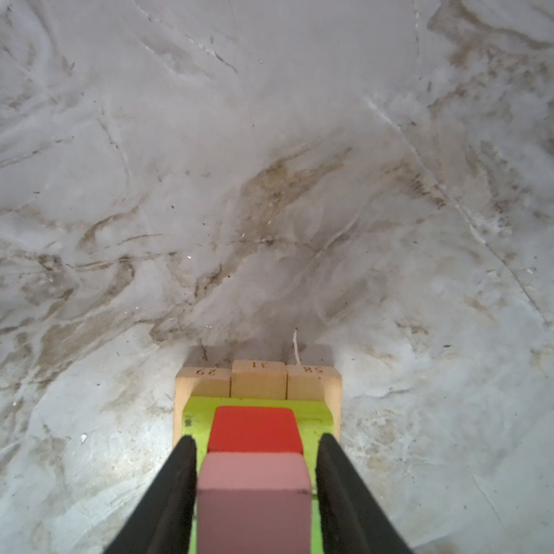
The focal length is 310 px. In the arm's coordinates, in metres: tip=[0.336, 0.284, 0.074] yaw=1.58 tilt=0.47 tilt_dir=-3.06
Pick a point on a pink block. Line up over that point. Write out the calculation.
Pink block: pixel (253, 487)
Going straight down, the gripper lands at: (253, 453)
Error right in the image ≈ 0.000 m
Error up in the image ≈ 0.001 m
Image right, in the arm's axes = (cos(yaw), sin(yaw)) = (cos(1.58), sin(1.58)) = (-0.009, 1.000)
Image up, in the arm's axes = (-sin(yaw), cos(yaw)) = (-1.000, -0.009)
Move = error right * image right + error up * image up = 0.000 * (-0.009, 1.000) + 0.001 * (-1.000, -0.009) = (-0.001, 0.000) m
Target = tip + move = (0.336, 0.284) + (-0.001, 0.000) = (0.335, 0.284) m
Distance to move = sqrt((-0.001)^2 + 0.000^2) = 0.001 m
Lined up before moving (within 0.02 m)? 0.001 < 0.02, so yes
